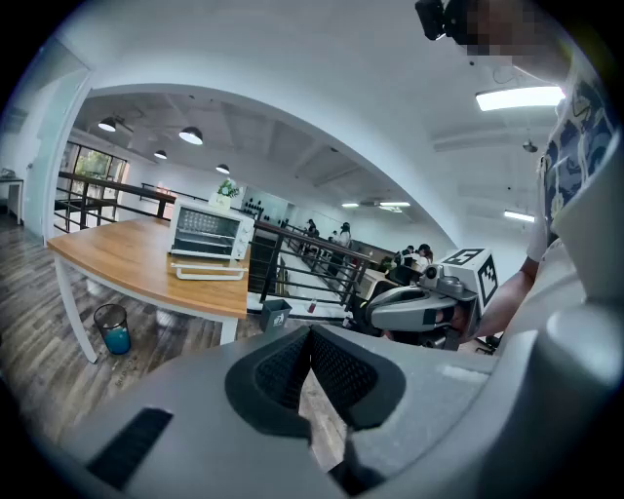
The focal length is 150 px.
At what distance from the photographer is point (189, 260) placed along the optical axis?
609 millimetres

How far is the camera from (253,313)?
1568mm

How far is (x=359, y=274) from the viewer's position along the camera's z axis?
2.162 m

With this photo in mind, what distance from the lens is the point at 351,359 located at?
6.0 cm

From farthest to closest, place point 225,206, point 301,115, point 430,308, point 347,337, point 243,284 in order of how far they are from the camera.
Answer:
point 301,115
point 225,206
point 243,284
point 430,308
point 347,337

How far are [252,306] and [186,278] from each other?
125.2cm

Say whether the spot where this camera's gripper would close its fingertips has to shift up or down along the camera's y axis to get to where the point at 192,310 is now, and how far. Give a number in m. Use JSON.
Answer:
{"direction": "down", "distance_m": 0.147}

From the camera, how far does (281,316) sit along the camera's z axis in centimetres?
138.4

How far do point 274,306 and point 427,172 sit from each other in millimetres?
3364

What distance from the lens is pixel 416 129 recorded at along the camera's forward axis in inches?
70.10

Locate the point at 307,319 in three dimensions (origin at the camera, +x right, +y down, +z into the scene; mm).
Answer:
(-39, 893, 1800)

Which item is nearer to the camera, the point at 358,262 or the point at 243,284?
the point at 243,284

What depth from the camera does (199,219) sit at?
80.2 centimetres

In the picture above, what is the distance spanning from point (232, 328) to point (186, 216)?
739mm

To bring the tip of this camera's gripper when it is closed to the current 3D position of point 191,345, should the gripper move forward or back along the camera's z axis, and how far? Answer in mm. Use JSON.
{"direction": "forward", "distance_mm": 738}

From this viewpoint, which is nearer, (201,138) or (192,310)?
(192,310)

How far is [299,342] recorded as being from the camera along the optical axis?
0.082 metres

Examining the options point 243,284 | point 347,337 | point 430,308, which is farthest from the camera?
point 243,284

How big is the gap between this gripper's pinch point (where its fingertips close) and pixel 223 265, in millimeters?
778

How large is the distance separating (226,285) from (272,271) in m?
1.097

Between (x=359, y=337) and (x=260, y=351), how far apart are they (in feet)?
0.186

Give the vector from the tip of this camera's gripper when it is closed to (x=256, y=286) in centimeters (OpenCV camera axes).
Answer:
(-72.5, 42.5, 176.3)

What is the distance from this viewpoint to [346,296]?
230.1 cm

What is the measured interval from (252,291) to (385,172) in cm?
244.7

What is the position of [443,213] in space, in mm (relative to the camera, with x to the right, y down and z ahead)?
(2969, -819, 2591)

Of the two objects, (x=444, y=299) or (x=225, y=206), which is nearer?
(x=444, y=299)

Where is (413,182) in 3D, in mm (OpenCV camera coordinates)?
(1742, -1145, 2057)
